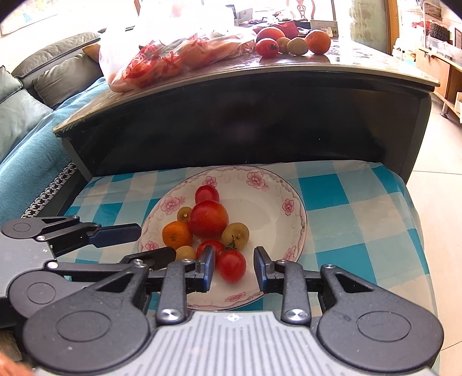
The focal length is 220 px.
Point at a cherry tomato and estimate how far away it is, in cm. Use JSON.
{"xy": [206, 192], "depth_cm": 25.0}
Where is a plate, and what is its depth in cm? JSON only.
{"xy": [257, 197], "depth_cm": 25.4}
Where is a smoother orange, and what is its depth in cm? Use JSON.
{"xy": [177, 235], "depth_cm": 21.6}
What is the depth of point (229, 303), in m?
0.16
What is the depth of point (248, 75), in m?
0.20
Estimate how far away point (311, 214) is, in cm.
23.5
